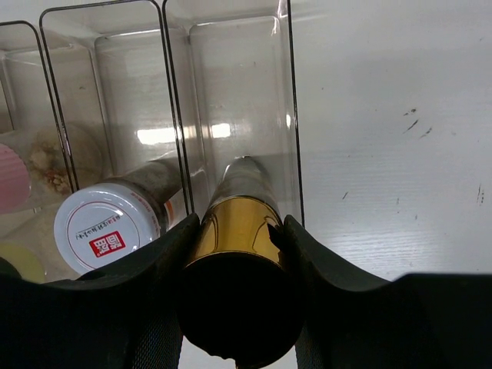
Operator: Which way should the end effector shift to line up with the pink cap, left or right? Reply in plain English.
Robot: The answer is left.
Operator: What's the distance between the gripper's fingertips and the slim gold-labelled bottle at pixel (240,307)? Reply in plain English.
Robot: About 58 mm from the slim gold-labelled bottle.
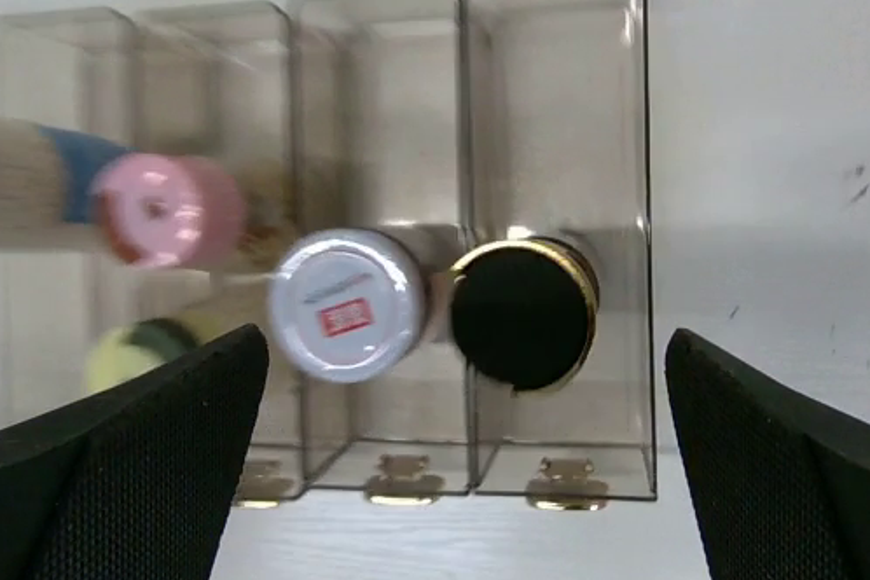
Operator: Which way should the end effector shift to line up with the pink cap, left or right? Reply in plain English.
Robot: The answer is left.
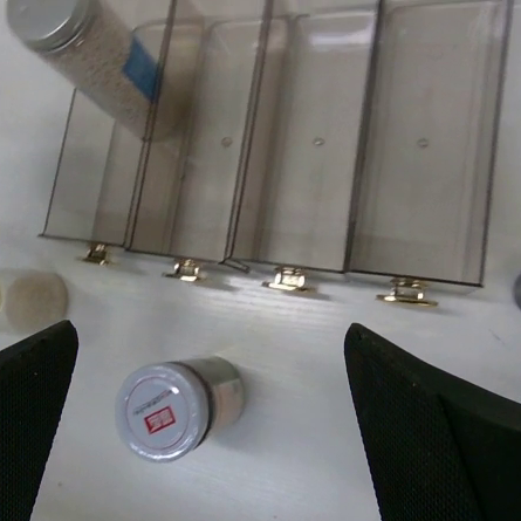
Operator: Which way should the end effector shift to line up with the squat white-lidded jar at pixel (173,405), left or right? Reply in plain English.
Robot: The answer is left.
